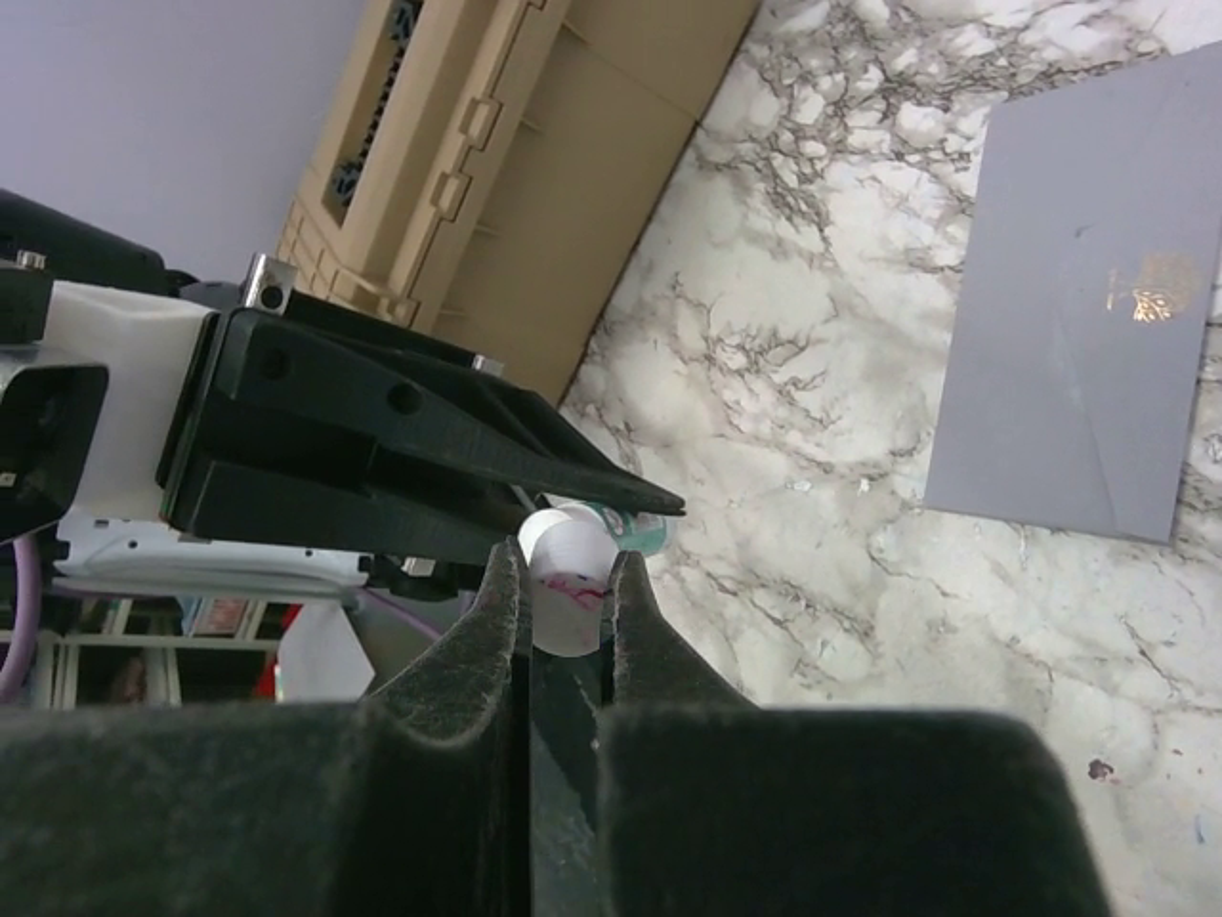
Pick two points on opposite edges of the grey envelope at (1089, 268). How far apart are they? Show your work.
Physical size ≈ 22.2 cm
Edges: (1046, 527), (1122, 71)
Apparent size = √((1122 − 1046)² + (527 − 71)²) = 462 px
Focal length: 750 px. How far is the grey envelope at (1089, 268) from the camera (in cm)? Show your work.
Depth = focal length × physical size / apparent size = 750 × 22.2 / 462 = 36.0 cm
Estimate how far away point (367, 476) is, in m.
0.212
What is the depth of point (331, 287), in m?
0.516
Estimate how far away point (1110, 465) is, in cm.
32.7
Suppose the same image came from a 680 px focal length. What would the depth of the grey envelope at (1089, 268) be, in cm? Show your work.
Depth = focal length × physical size / apparent size = 680 × 22.2 / 462 = 32.7 cm
